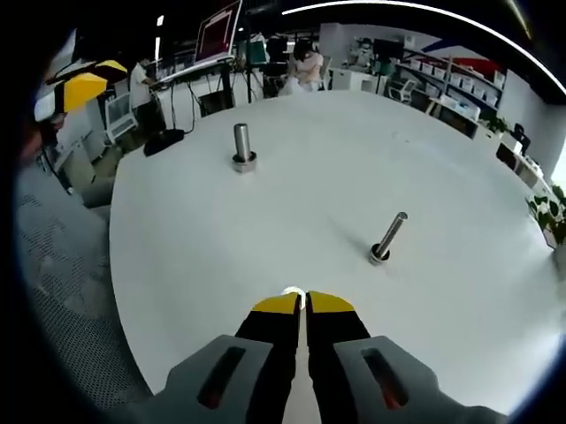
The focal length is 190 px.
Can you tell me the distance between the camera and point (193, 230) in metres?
0.181

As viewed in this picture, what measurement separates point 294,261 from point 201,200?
0.144 m

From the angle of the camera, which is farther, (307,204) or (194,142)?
(194,142)

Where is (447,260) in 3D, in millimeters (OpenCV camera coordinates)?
(171, 59, 160)

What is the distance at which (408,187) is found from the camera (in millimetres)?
247

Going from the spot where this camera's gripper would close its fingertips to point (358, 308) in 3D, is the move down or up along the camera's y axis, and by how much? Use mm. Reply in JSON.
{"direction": "down", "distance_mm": 27}

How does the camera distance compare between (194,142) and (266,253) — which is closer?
(266,253)

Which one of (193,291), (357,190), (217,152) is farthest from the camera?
(217,152)

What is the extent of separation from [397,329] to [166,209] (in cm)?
28.9

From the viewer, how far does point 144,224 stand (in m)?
0.181

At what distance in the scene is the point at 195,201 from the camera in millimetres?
213

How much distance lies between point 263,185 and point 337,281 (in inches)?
5.91

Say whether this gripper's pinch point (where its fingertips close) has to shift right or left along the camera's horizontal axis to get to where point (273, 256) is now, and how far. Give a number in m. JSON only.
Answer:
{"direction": "left", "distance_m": 0.035}

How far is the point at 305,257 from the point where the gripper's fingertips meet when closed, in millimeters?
41

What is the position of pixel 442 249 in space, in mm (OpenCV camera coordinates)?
(171, 49, 171)

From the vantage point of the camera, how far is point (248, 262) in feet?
0.527

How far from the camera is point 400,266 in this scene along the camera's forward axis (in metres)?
0.160

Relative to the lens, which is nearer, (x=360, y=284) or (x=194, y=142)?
(x=360, y=284)

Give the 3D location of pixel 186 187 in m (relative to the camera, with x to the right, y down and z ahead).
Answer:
(-0.163, -0.031, 0.233)

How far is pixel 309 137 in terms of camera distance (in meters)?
0.344

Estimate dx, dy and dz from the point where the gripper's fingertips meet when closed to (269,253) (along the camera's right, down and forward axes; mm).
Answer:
(-39, -14, 41)

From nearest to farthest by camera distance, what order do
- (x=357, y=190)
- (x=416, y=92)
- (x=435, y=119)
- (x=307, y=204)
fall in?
(x=307, y=204) → (x=357, y=190) → (x=435, y=119) → (x=416, y=92)

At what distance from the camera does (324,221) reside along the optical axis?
0.649 feet

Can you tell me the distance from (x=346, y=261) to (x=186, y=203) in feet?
0.667

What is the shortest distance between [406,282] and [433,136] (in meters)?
0.545

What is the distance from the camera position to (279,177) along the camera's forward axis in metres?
0.248

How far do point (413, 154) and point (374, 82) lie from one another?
3890mm
